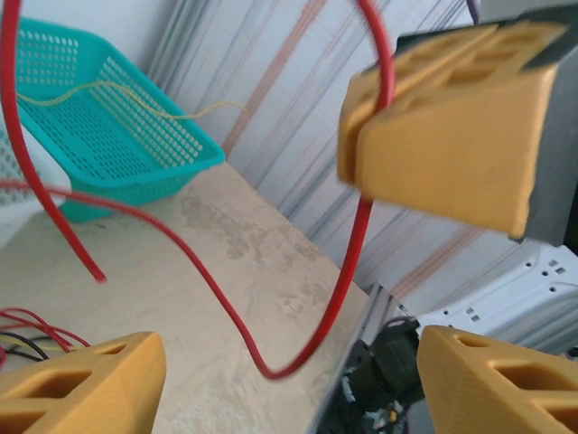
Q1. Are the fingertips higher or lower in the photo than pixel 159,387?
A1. higher

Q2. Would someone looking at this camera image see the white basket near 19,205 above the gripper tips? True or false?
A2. true

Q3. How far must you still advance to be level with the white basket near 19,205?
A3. 20.7 centimeters

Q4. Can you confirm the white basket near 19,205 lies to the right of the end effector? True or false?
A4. false

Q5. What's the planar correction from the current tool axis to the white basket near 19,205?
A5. left 23.6 centimeters and down 5.5 centimeters

